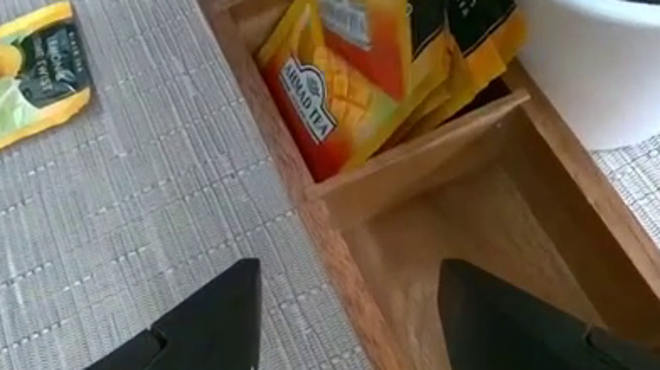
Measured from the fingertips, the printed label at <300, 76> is 0.09m away.
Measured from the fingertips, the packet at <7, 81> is 0.21m away.
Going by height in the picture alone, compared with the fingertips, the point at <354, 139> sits higher.
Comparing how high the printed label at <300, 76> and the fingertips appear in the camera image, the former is higher.
